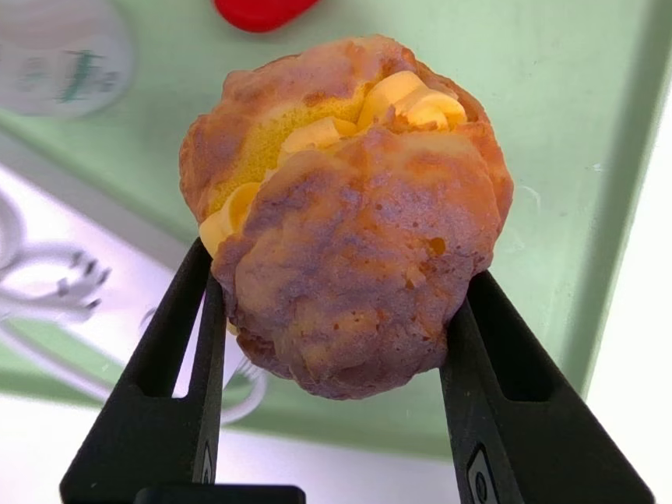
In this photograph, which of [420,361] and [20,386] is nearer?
[420,361]

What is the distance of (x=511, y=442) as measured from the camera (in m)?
0.08

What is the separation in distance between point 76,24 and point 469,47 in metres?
0.13

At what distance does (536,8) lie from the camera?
182 mm

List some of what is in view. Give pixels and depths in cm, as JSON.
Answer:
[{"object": "bun", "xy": [354, 220], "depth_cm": 9.4}, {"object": "bottle", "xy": [36, 65], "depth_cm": 13.5}]

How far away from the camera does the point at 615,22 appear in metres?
0.18

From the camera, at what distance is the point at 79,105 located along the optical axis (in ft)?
0.57

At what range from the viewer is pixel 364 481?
9.49 inches

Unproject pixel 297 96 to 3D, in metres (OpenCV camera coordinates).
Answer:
(-0.008, -0.033, 0.108)

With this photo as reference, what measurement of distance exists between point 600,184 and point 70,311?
8.12 inches

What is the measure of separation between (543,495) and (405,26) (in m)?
0.16

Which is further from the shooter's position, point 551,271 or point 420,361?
point 551,271

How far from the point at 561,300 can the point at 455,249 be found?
0.13 metres

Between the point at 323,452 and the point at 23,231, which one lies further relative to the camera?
the point at 323,452

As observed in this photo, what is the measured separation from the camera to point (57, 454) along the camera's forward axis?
0.25 m

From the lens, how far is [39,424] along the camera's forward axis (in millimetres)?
250

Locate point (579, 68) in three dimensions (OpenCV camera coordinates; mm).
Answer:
(84, -64, 186)

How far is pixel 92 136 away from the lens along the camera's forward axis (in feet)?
0.67
